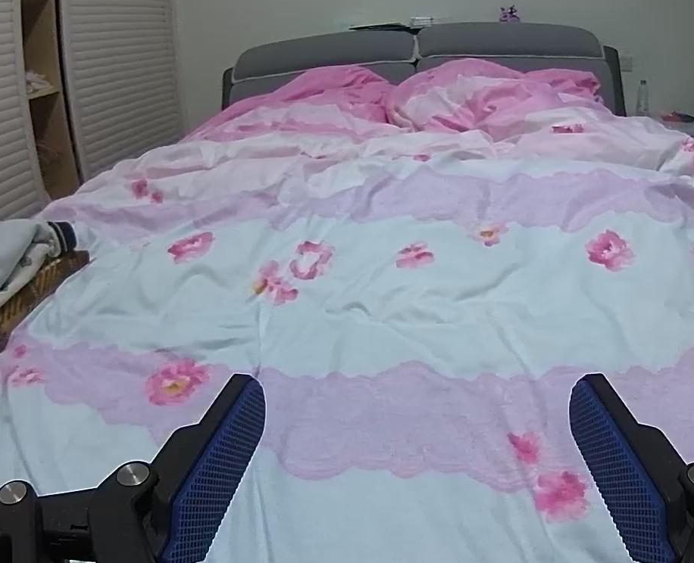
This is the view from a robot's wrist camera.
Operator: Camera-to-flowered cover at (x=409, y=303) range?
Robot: 49.8 cm
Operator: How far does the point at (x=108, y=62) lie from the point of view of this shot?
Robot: 181.1 cm
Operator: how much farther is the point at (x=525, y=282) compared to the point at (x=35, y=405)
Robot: 11.9 cm
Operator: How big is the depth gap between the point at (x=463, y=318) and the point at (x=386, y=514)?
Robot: 17.8 cm
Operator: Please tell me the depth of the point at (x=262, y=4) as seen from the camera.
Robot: 217.4 cm
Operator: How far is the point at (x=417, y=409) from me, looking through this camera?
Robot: 38.1 cm
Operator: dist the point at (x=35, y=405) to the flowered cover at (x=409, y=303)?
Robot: 41.8 cm
